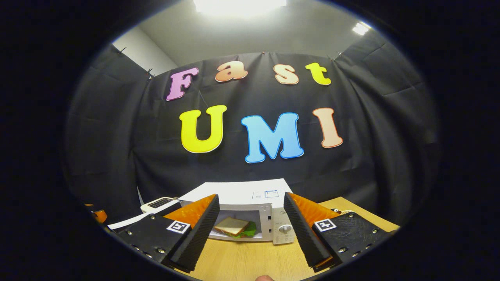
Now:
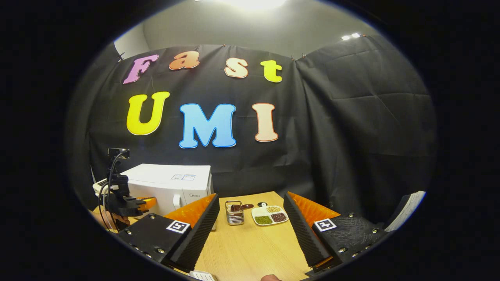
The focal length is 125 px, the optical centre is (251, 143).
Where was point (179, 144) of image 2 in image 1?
[246, 160]
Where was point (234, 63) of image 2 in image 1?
[281, 69]
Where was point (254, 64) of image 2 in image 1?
[300, 69]
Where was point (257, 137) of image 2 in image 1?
[323, 144]
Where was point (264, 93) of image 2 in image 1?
[320, 97]
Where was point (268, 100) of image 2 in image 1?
[325, 104]
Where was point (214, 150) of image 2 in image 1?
[282, 162]
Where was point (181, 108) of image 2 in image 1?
[242, 121]
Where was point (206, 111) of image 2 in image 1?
[269, 122]
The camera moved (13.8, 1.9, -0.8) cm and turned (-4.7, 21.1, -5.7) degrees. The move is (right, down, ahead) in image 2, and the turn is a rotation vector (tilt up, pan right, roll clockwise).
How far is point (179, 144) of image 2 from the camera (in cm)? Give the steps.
Match in image 1: (246, 160)
Lens distortion: too large to triangulate
Depth by eye ≈ 64.9 cm
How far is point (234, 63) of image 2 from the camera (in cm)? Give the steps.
Match in image 1: (281, 69)
Lens distortion: too large to triangulate
Depth by eye ≈ 77.0 cm
